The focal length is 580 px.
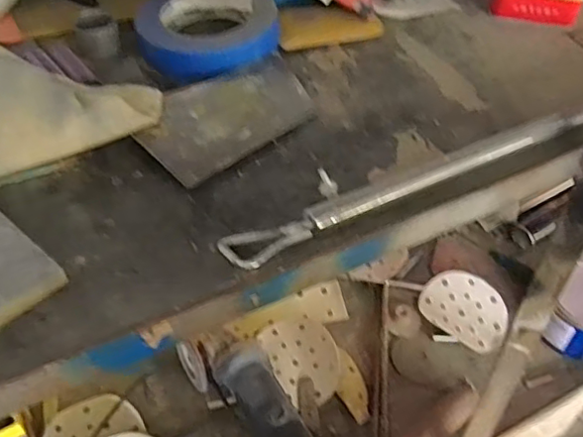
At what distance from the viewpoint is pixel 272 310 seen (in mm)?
980

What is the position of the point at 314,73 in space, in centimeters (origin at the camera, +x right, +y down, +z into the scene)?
(2.0, -12.1, 47.3)

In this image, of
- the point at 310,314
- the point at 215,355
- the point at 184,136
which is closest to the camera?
the point at 184,136

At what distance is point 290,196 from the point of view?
378 mm

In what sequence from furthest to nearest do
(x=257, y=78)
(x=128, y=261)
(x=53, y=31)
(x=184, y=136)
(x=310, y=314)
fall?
(x=310, y=314) > (x=53, y=31) > (x=257, y=78) > (x=184, y=136) > (x=128, y=261)

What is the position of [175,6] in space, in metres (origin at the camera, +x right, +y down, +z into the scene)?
(-0.100, -0.185, 0.499)

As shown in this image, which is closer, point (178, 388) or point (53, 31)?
point (53, 31)

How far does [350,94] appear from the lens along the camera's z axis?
456 mm

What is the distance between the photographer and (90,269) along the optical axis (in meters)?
0.34

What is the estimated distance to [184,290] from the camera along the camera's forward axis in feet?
1.07

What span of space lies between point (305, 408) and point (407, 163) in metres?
0.56

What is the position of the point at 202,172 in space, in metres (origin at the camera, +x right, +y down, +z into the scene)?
(-0.058, -0.031, 0.385)

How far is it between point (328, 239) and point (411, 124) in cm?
13.9

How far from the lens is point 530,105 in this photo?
45.3 centimetres

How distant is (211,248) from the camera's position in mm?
347

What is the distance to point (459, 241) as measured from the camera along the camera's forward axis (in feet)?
3.48

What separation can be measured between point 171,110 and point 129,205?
0.09m

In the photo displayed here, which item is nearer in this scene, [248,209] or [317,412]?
[248,209]

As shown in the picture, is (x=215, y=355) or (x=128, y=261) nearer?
(x=128, y=261)

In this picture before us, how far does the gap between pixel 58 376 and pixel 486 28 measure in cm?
46.3

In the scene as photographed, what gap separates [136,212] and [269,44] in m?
0.19

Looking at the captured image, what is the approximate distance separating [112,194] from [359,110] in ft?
0.63

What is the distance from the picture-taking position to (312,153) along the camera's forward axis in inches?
16.06
